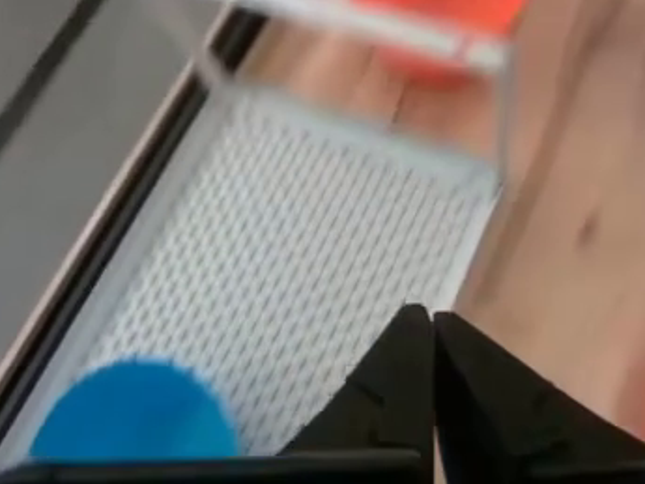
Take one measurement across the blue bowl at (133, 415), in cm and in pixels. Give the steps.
Physical size ≈ 10.5 cm
Opposite edges: (51, 410), (225, 410)
Apparent size = 225 - 51 = 174 px
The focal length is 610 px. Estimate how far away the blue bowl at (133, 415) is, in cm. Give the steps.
Distance from the camera = focal length * physical size / apparent size = 610 * 10.5 / 174 = 36.8 cm
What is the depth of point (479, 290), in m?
0.368
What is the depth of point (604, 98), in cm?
40.1
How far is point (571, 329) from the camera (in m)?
0.352
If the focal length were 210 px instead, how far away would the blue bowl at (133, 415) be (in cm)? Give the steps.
Distance from the camera = focal length * physical size / apparent size = 210 * 10.5 / 174 = 12.7 cm
